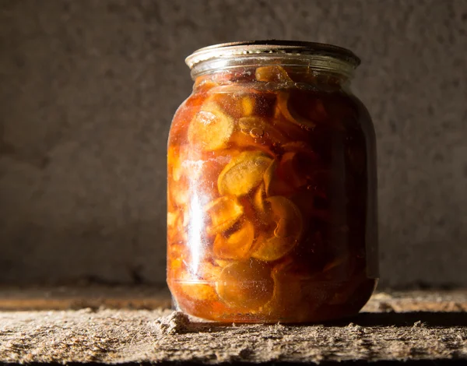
Q: What's the range from the camera to the jar lid at (271,51)?
A: 485 mm.
Q: what depth is the glass jar at
A: 468 mm.
Q: What width must the gripper clear to close on the glass jar?
A: 104 mm.
Q: I'd like the real length of the jar lid at (271,51), please.
A: 84 mm.
